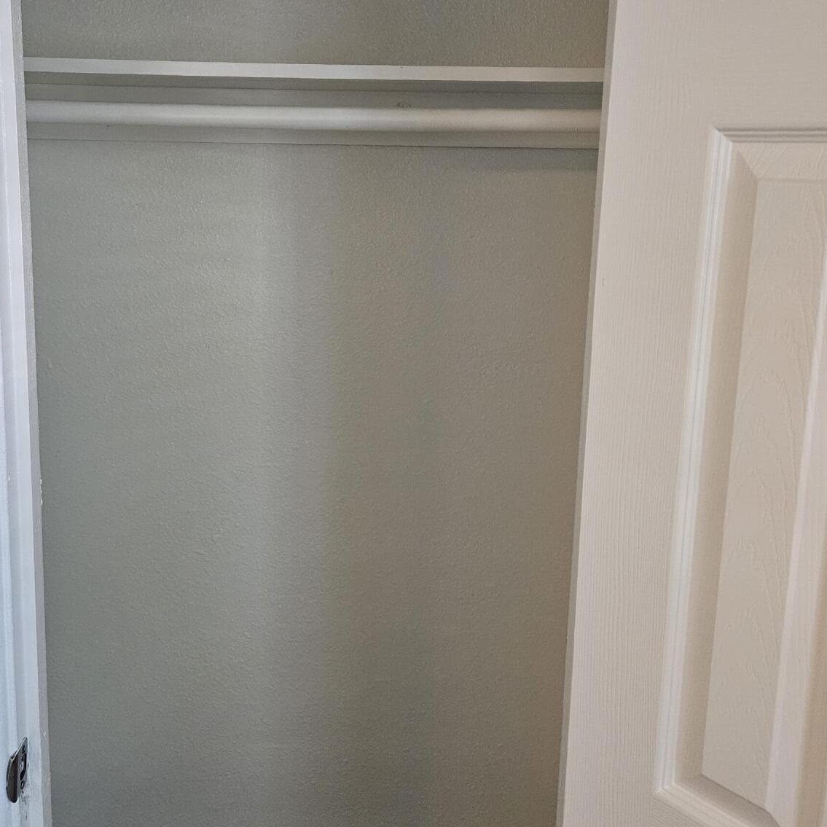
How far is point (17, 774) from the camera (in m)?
1.05
